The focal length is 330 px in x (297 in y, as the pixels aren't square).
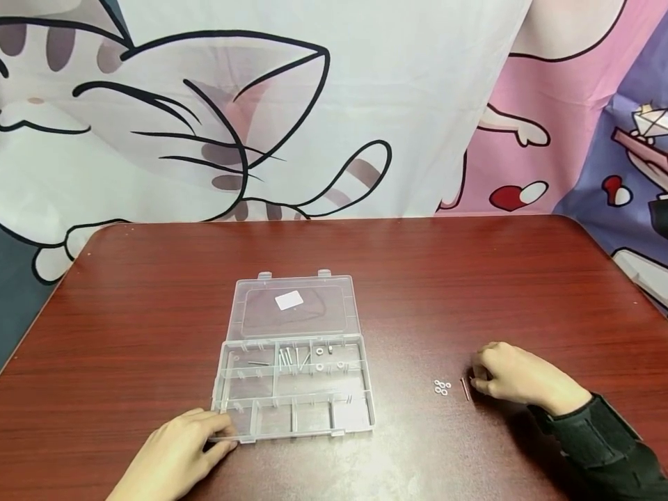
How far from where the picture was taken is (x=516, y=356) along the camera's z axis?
1.284 ft

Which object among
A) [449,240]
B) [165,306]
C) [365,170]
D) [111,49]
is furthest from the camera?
[449,240]

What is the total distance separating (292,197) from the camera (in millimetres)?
645

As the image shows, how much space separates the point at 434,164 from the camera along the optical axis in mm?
603

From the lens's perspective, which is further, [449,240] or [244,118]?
[449,240]

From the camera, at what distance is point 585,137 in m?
0.553

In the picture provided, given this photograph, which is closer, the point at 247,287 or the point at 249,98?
the point at 249,98

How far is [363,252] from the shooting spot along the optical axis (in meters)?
0.654

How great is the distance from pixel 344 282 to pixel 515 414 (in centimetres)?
31.4

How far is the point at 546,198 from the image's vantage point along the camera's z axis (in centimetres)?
68.9

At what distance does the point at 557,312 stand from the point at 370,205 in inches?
15.22

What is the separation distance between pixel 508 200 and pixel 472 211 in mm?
73

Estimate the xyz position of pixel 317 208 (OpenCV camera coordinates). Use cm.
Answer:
(-3.4, -9.4, 67.0)

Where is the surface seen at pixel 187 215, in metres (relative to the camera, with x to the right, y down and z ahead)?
(-0.288, -0.076, 0.658)

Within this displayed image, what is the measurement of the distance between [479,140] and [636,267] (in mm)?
381

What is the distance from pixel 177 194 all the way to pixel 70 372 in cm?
34.7

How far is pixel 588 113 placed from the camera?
514mm

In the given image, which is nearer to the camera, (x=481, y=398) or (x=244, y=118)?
(x=481, y=398)

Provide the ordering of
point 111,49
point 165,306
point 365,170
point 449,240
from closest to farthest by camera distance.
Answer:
point 111,49
point 165,306
point 365,170
point 449,240

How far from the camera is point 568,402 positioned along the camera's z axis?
343 millimetres

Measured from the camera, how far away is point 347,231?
70.8cm

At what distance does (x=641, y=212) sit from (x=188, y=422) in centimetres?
74.6

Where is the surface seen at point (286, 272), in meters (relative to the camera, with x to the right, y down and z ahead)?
(-0.083, 0.044, 0.585)
